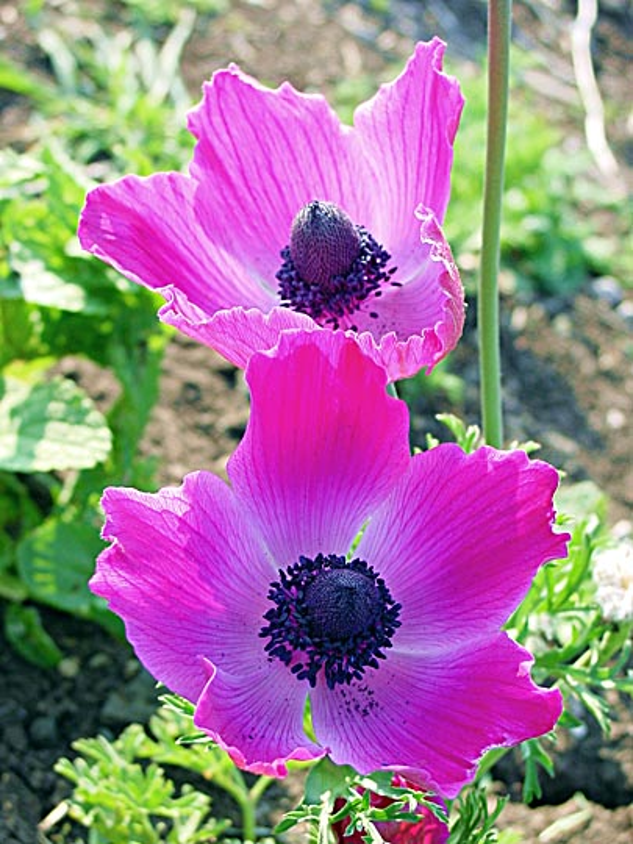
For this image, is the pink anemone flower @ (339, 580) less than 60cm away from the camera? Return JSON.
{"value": true}
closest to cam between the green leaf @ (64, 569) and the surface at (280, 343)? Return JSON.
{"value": "surface at (280, 343)"}
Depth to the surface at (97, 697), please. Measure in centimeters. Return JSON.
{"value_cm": 46.5}
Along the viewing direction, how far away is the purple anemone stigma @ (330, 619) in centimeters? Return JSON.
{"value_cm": 34.1}
